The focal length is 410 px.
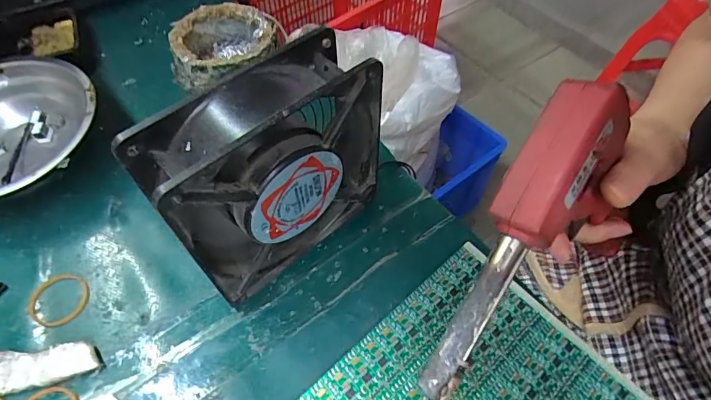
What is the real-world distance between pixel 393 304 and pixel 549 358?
92 millimetres

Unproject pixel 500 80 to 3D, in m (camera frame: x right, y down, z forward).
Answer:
(0.534, -0.438, 1.524)

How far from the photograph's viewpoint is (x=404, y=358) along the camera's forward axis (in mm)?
231

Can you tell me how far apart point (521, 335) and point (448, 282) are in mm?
50

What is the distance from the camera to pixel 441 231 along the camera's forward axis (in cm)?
27.9

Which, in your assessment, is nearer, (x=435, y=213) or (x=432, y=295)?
(x=432, y=295)

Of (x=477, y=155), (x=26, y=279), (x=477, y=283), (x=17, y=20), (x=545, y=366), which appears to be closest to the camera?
(x=477, y=283)

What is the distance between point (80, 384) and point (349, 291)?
155mm

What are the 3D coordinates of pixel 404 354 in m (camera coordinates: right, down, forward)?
(0.028, 0.087, 0.232)

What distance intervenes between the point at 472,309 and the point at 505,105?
4.706ft

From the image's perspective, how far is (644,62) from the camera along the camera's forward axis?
134.0 centimetres

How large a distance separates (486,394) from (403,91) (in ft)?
2.099

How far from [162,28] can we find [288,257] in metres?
0.278

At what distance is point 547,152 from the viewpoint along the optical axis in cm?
19.0

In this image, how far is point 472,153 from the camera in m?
1.181

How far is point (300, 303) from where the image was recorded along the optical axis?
0.252m

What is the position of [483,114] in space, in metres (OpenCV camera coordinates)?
(0.443, -0.295, 1.435)

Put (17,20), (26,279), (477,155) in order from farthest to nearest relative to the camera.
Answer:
(477,155), (17,20), (26,279)

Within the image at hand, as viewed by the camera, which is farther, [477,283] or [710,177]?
[710,177]

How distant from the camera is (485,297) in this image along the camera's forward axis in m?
0.189

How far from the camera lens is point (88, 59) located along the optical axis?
0.358 metres

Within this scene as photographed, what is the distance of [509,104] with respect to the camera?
4.897ft

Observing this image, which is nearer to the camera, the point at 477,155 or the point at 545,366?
the point at 545,366
